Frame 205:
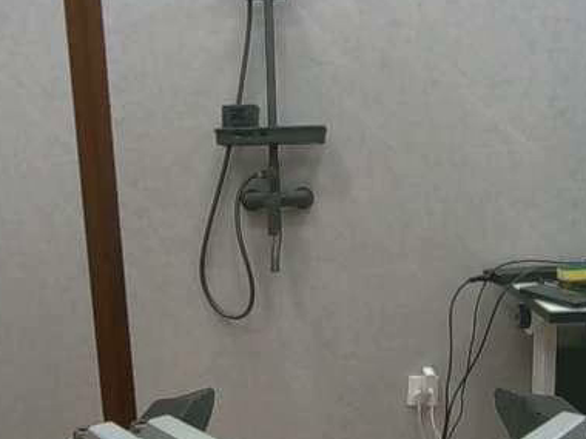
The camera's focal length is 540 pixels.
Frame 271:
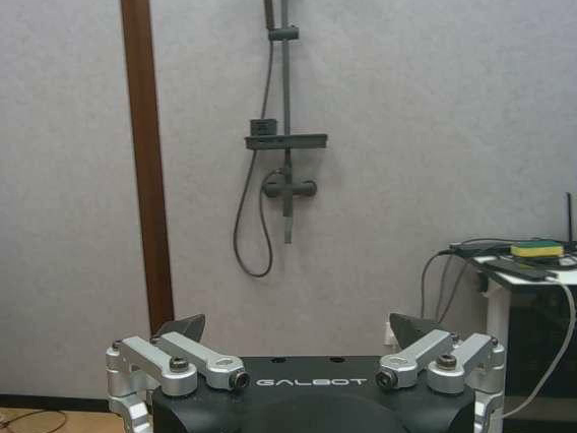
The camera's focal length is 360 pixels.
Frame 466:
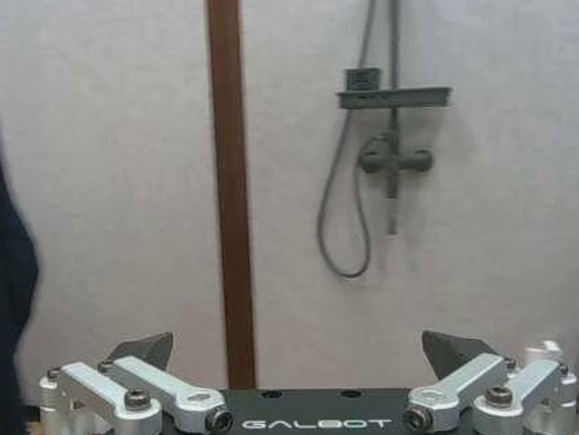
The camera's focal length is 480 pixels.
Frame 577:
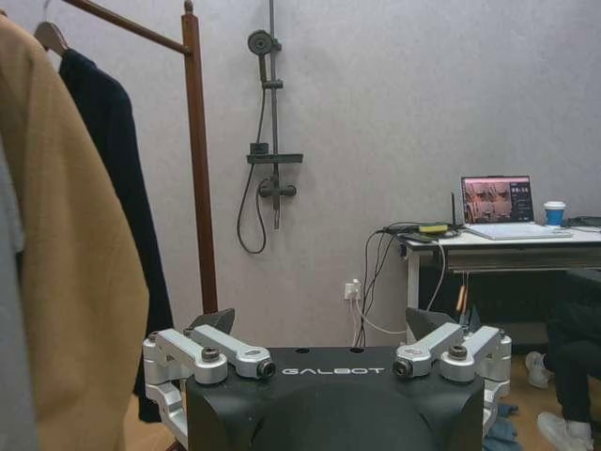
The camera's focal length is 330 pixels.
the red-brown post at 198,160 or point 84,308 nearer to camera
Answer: point 84,308
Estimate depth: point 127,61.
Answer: about 153cm
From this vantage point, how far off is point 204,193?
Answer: about 97cm
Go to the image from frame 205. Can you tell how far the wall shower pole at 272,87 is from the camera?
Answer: about 130cm
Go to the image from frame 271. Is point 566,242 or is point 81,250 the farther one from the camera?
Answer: point 81,250
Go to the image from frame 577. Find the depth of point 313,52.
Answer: about 151cm
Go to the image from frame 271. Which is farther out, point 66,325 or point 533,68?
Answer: point 66,325
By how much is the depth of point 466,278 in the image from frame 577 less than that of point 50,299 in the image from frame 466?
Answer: 27cm
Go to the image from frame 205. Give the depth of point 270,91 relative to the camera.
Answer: about 130cm
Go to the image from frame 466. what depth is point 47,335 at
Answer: about 151cm
